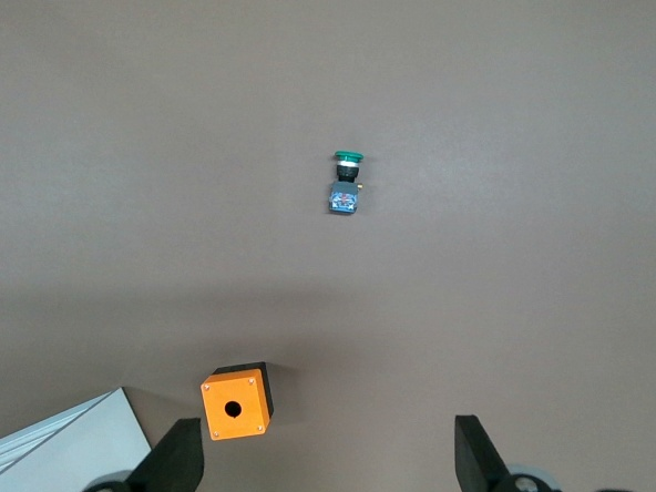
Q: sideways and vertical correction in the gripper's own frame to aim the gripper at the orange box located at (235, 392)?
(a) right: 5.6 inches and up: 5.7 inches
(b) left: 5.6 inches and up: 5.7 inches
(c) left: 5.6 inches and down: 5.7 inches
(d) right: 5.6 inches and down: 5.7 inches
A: c
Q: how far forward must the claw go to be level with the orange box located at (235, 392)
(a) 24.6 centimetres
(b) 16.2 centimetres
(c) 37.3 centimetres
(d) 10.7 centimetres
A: c
